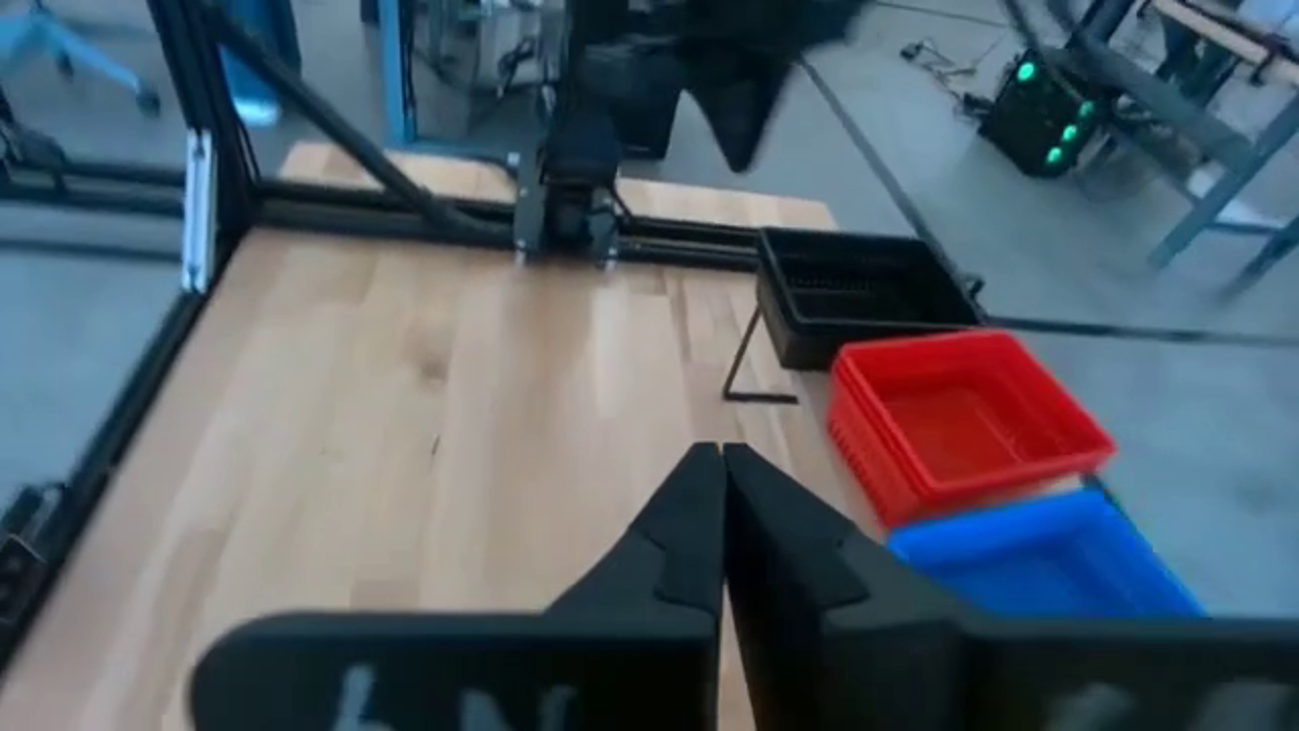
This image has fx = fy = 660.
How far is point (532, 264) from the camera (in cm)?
76.8
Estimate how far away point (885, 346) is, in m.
0.445
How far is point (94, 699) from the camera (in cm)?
38.6
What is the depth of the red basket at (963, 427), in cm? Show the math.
Real size ≈ 15.9 cm
Edges: (836, 444), (1063, 390)
Size in pixels = √((1063 − 836)² + (444 − 390)²) = 233 px
Distance = focal length × real size ÷ size in pixels = 660 × 15.9 ÷ 233 = 45.0 cm
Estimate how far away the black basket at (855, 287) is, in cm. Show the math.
Real size ≈ 17.4 cm
Edges: (758, 300), (973, 300)
Size in pixels = 973 − 758 = 215 px
Distance = focal length × real size ÷ size in pixels = 660 × 17.4 ÷ 215 = 53.4 cm
